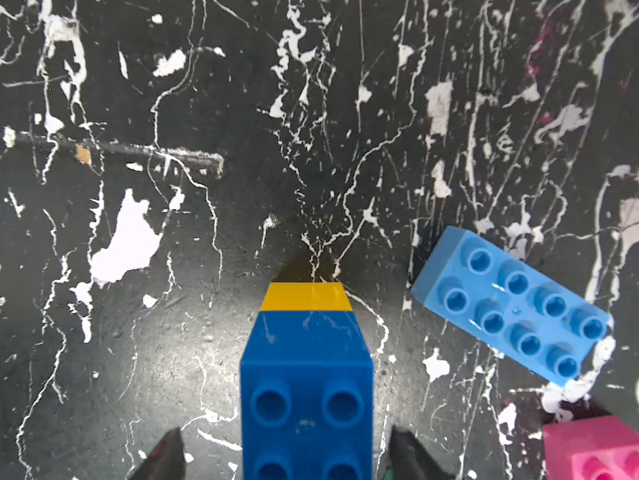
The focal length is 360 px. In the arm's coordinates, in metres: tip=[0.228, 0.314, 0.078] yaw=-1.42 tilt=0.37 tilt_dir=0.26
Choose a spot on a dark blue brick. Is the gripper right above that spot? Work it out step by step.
Dark blue brick: at (307, 407)
Where the gripper would land: (294, 447)
Offset right in the image ≈ 0.004 m
Offset up in the image ≈ 0.017 m
Image right, in the arm's axes = (cos(yaw), sin(yaw)) = (cos(-1.42), sin(-1.42)) = (0.150, -0.989)
Image up, in the arm's axes = (-sin(yaw), cos(yaw)) = (0.989, 0.150)
Move = offset right * image right + offset up * image up = 0.004 * (0.150, -0.989) + 0.017 * (0.989, 0.150) = (0.017, -0.001) m
Target = tip + move = (0.228, 0.314) + (0.017, -0.001) = (0.245, 0.313) m
Distance to move = sqrt(0.017^2 + (-0.001)^2) = 0.017 m
Lined up (within 0.02 m)? 0.017 < 0.02, so yes
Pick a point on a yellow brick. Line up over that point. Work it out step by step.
Yellow brick: at (307, 297)
Where the gripper would land: (294, 447)
Offset right in the image ≈ 0.003 m
Offset up in the image ≈ 0.027 m
Image right, in the arm's axes = (cos(yaw), sin(yaw)) = (cos(-1.42), sin(-1.42)) = (0.150, -0.989)
Image up, in the arm's axes = (-sin(yaw), cos(yaw)) = (0.989, 0.150)
Move = offset right * image right + offset up * image up = 0.003 * (0.150, -0.989) + 0.027 * (0.989, 0.150) = (0.027, 0.001) m
Target = tip + move = (0.228, 0.314) + (0.027, 0.001) = (0.255, 0.315) m
Distance to move = sqrt(0.027^2 + 0.001^2) = 0.027 m
Lined up before the move (within 0.02 m)? 0.027 >= 0.02, so no
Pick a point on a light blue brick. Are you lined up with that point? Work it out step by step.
Light blue brick: at (510, 304)
Where the gripper would land: (294, 447)
Offset right in the image ≈ 0.081 m
Offset up in the image ≈ 0.024 m
Image right, in the arm's axes = (cos(yaw), sin(yaw)) = (cos(-1.42), sin(-1.42)) = (0.150, -0.989)
Image up, in the arm's axes = (-sin(yaw), cos(yaw)) = (0.989, 0.150)
Move = offset right * image right + offset up * image up = 0.081 * (0.150, -0.989) + 0.024 * (0.989, 0.150) = (0.036, -0.077) m
Target = tip + move = (0.228, 0.314) + (0.036, -0.077) = (0.264, 0.237) m
Distance to move = sqrt(0.036^2 + (-0.077)^2) = 0.085 m
Lined up (within 0.02 m)? 0.085 >= 0.02, so no
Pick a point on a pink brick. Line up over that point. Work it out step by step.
Pink brick: at (600, 474)
Where the gripper would land: (294, 447)
Offset right in the image ≈ 0.117 m
Offset up in the image ≈ -0.037 m
Image right, in the arm's axes = (cos(yaw), sin(yaw)) = (cos(-1.42), sin(-1.42)) = (0.150, -0.989)
Image up, in the arm's axes = (-sin(yaw), cos(yaw)) = (0.989, 0.150)
Move = offset right * image right + offset up * image up = 0.117 * (0.150, -0.989) + (-0.037) * (0.989, 0.150) = (-0.019, -0.121) m
Target = tip + move = (0.228, 0.314) + (-0.019, -0.121) = (0.209, 0.193) m
Distance to move = sqrt((-0.019)^2 + (-0.121)^2) = 0.122 m
Lined up before the move (within 0.02 m)? 0.122 >= 0.02, so no
